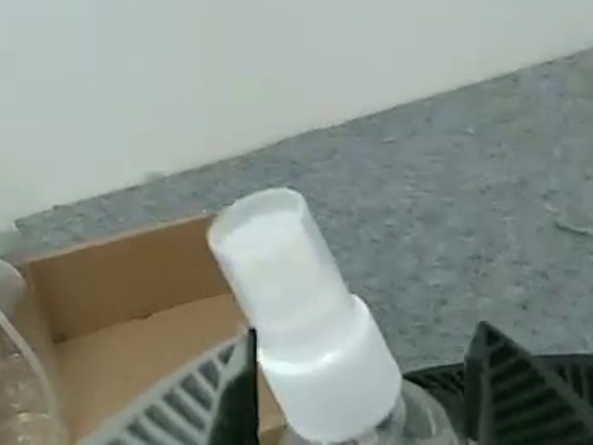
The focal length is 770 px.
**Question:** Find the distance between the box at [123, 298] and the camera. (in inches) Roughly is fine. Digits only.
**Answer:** 19

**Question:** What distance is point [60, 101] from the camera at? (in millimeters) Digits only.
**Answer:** 588

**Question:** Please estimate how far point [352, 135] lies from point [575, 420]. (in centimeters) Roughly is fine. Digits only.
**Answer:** 58

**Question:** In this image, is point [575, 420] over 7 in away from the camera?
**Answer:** no

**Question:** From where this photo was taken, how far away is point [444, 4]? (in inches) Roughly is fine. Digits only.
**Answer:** 27

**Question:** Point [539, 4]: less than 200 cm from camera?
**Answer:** yes

